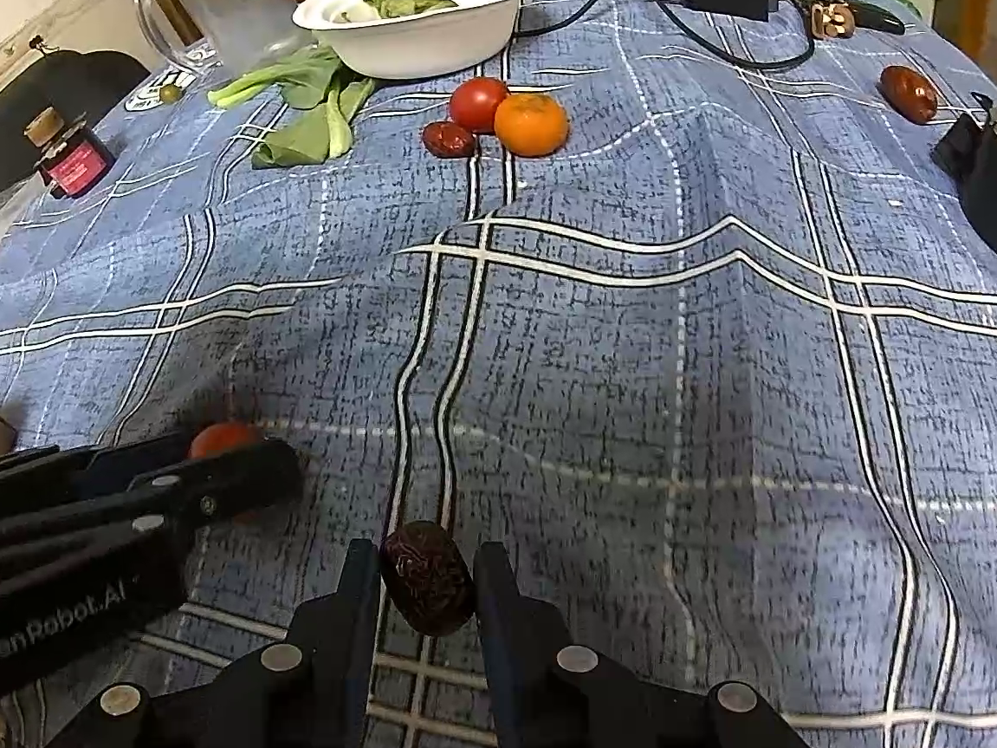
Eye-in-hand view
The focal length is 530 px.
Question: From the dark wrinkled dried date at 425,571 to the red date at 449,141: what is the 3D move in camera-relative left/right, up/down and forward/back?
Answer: 1.3 centimeters to the right, 16.1 centimeters up, 10.7 centimeters forward.

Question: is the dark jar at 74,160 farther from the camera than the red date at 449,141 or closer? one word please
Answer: Farther.

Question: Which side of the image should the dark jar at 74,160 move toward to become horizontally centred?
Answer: Right.

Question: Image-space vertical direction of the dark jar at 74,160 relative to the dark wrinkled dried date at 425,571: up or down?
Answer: Up.

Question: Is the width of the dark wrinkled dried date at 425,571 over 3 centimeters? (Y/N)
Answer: N.

